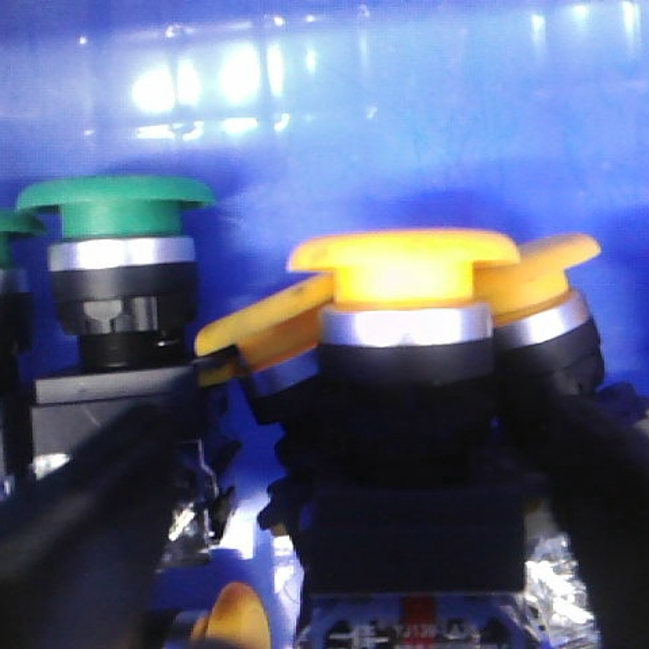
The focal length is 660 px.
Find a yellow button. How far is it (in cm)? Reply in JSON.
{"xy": [387, 269], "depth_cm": 10.0}
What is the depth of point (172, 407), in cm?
12.8
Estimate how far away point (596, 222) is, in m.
0.15
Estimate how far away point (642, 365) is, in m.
0.15
